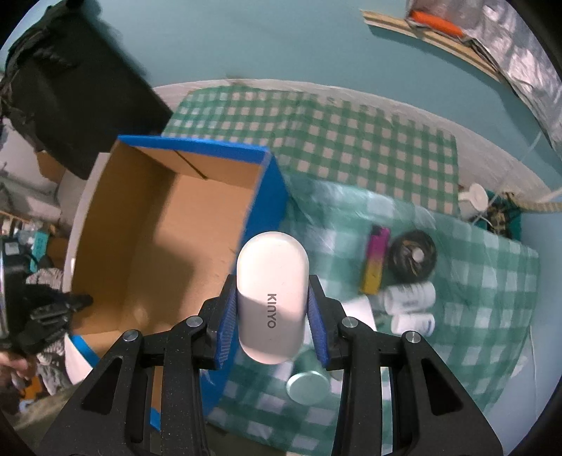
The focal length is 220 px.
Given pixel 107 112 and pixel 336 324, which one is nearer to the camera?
pixel 336 324

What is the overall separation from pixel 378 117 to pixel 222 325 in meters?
0.78

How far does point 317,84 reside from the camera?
0.59 metres

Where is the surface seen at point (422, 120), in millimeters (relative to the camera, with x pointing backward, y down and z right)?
(-548, -368, 517)

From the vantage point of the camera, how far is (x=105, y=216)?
0.741ft

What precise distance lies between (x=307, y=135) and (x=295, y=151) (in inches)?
2.87

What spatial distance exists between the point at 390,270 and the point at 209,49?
0.78m

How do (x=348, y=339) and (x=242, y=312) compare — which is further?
(x=242, y=312)

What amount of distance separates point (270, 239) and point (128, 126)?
3.659ft

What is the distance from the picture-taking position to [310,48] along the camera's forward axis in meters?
0.45

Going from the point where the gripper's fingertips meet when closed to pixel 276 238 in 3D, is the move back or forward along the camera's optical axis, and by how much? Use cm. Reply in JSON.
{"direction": "back", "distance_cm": 2.1}

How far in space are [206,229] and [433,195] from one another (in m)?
0.65

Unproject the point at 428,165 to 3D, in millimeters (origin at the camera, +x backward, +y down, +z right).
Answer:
(-549, -199, 508)

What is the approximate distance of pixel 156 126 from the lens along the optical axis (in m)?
0.99

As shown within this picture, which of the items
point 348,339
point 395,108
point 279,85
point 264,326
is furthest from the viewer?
point 279,85

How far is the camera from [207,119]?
2.688ft

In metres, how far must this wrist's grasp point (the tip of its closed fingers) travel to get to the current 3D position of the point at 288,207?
0.14

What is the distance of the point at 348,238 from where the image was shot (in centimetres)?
23.7

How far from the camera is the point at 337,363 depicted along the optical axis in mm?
67

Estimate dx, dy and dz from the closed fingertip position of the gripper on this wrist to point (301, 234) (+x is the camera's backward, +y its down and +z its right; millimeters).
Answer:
(-118, -27, 33)

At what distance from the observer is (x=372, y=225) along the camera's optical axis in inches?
9.14

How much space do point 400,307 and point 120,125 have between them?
1183mm

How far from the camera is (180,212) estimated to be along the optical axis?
0.940 ft

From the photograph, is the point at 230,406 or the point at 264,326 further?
the point at 230,406

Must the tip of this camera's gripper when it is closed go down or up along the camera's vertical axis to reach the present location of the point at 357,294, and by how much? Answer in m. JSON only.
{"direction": "down", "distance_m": 0.039}

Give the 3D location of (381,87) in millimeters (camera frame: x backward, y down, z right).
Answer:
(-504, -430, 336)

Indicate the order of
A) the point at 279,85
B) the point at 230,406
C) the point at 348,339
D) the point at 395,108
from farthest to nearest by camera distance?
1. the point at 279,85
2. the point at 395,108
3. the point at 230,406
4. the point at 348,339
